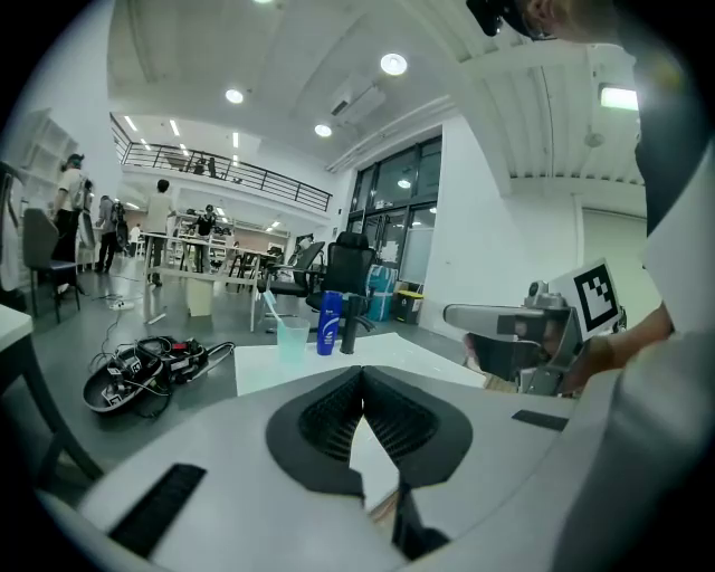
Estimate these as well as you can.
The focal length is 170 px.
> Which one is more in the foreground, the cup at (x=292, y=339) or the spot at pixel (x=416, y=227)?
cup at (x=292, y=339)
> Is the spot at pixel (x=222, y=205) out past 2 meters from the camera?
yes
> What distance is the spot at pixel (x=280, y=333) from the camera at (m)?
0.35
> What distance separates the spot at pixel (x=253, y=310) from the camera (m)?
1.36
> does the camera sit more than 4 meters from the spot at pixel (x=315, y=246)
no
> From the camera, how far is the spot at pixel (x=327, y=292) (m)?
0.42
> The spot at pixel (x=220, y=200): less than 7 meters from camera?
yes
